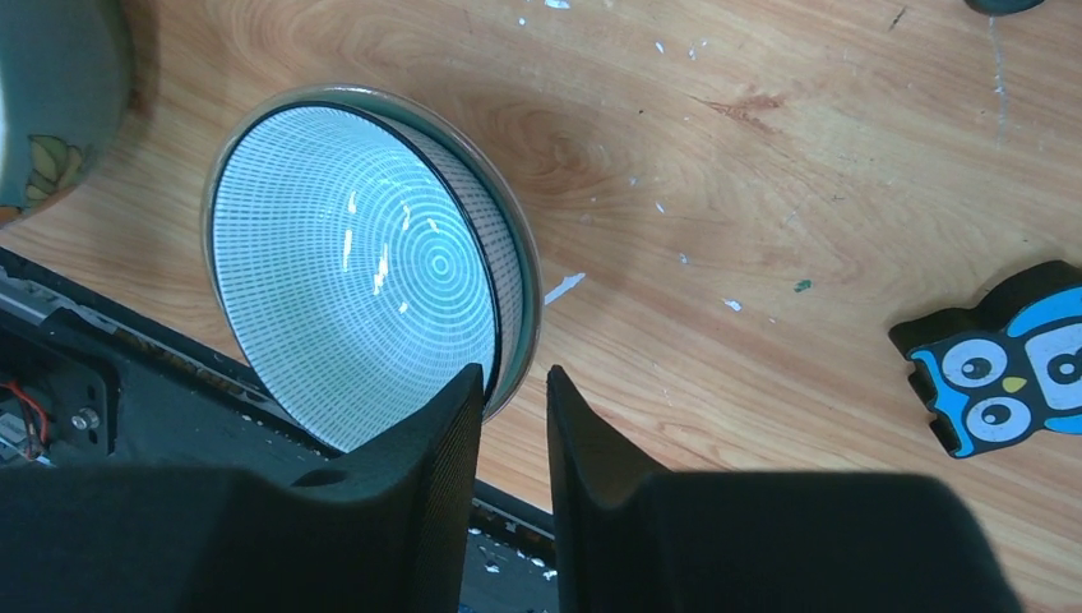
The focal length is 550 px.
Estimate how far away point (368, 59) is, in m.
0.210
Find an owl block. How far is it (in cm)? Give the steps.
Pixel: (993, 354)
Edge pixels: (983, 299), (1039, 429)
Size in the image = √((1039 - 983)² + (429 - 299)²) = 142 px
Actual size ≈ 4.6 cm
Depth = focal length × actual size / size in the image = 550 × 4.6 / 142 = 17.8 cm
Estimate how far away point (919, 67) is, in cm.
16.6
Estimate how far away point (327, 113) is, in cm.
14.7
